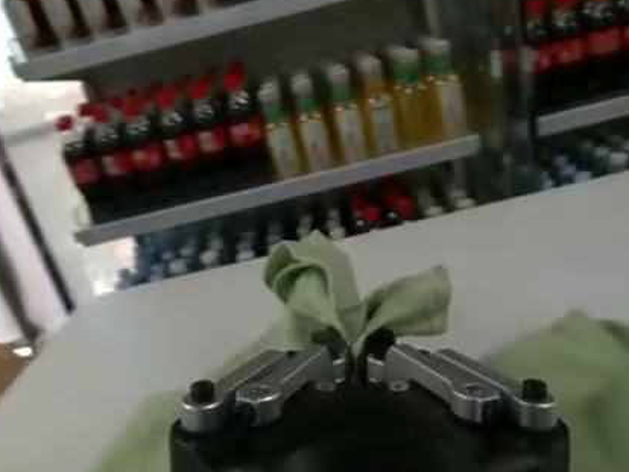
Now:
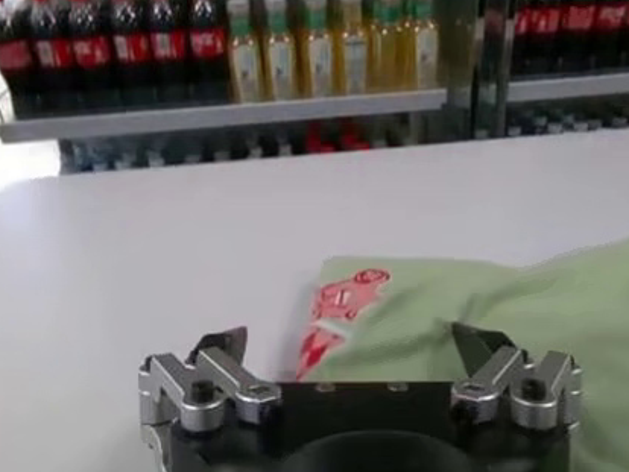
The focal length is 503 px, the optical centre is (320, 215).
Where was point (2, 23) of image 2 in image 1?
[73, 146]
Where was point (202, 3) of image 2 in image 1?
[236, 98]
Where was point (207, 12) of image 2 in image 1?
[241, 105]
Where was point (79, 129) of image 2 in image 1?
[146, 225]
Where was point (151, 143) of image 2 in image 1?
[210, 225]
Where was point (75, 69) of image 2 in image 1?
[135, 174]
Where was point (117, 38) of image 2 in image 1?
[167, 142]
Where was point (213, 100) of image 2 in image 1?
[258, 181]
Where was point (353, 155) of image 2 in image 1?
[369, 234]
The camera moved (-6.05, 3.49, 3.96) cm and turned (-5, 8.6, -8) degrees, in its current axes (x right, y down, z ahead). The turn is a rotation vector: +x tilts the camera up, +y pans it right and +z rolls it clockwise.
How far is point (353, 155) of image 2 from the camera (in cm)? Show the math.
In image 1: (369, 234)
Lens distortion: small
With the camera's turn undone = (369, 234) rotated by (5, -8.6, 8) degrees = (293, 191)
Parallax in x = 293 - 353 = -60 px
Pixels from centre = 293 - 320 = -27 px
Depth = (focal length * move right - pixels from centre * move ahead) / parallax = (503 * (-6.05) - (-27) * 3.96) / (-60) = (-3043.15 - (-106.92)) / (-60) = -2936.23 / (-60) = 48.9 cm
